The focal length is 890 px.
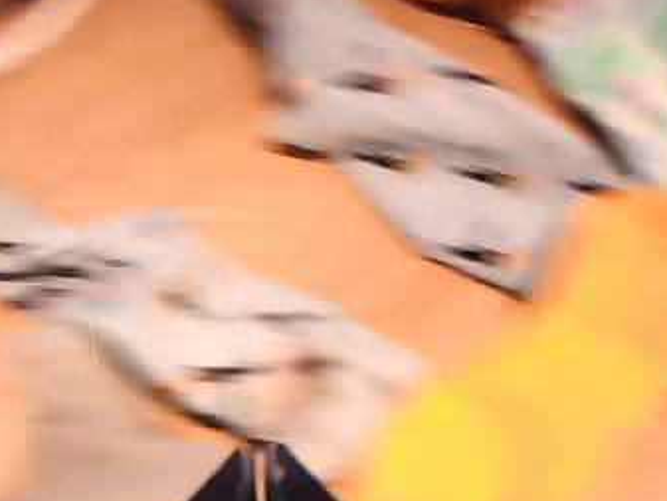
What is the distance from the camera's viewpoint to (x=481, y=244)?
14.06 inches

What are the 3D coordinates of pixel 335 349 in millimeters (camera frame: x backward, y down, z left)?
(-316, 35, -1)

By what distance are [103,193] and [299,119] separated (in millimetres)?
90

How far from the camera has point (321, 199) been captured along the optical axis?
383 mm

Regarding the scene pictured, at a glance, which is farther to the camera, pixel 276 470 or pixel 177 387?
pixel 177 387

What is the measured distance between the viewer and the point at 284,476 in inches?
4.67

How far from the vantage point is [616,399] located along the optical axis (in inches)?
12.14

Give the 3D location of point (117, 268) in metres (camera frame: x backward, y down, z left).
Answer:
(-0.326, 0.007, 0.080)

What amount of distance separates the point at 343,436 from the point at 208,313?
6.9cm

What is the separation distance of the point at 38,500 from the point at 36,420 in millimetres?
27

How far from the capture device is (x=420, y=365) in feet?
1.05

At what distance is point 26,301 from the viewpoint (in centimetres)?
33.4

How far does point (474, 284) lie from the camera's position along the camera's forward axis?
14.21 inches

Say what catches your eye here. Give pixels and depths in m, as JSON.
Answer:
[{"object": "printed sock", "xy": [177, 319], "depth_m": 0.307}, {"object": "yellow sock", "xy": [533, 408], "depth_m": 0.301}]

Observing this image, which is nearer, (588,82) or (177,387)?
(177,387)

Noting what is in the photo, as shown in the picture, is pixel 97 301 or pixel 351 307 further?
pixel 351 307

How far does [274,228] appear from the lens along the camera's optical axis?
373mm

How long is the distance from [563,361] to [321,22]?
0.529 ft
